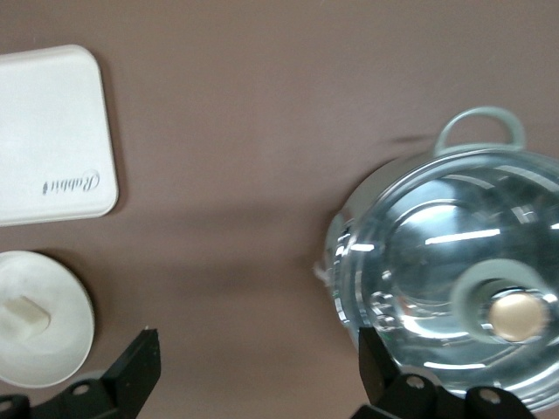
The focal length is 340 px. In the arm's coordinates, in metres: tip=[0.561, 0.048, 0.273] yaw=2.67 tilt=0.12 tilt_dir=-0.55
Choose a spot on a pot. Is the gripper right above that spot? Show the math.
Pot: at (441, 255)
Where the gripper would land: (297, 234)
Error right in the image ≈ 0.167 m
Error up in the image ≈ -0.017 m
Image right, in the arm's axes = (cos(yaw), sin(yaw)) = (cos(2.67), sin(2.67)) = (-0.891, 0.454)
Image up, in the arm's axes = (-sin(yaw), cos(yaw)) = (-0.454, -0.891)
Move = error right × image right + error up × image up = 0.167 × (-0.891, 0.454) + (-0.017) × (-0.454, -0.891) = (-0.141, 0.091) m
New position = tip + move = (0.561, 0.048) + (-0.141, 0.091) = (0.420, 0.139) m
Distance to move = √((-0.141)² + 0.091²) = 0.168 m
Lined up (within 0.02 m)? 0.168 ≥ 0.02, so no
